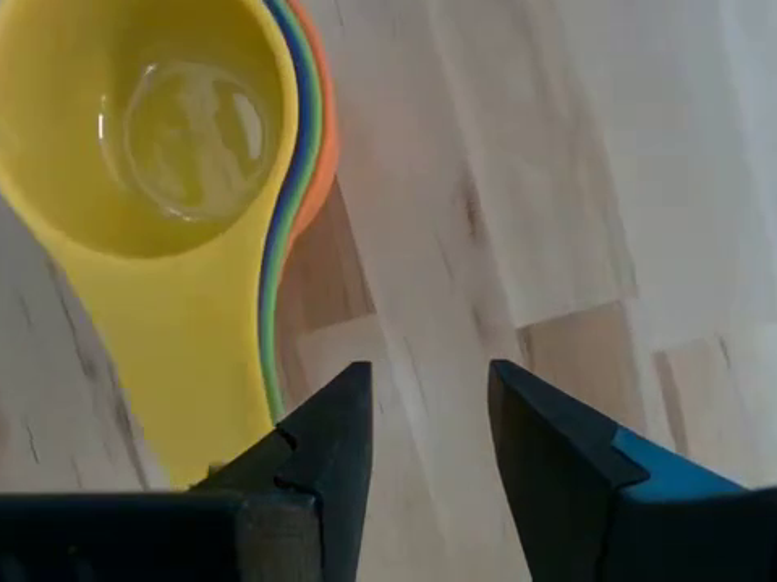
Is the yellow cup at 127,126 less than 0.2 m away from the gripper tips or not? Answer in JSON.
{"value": true}
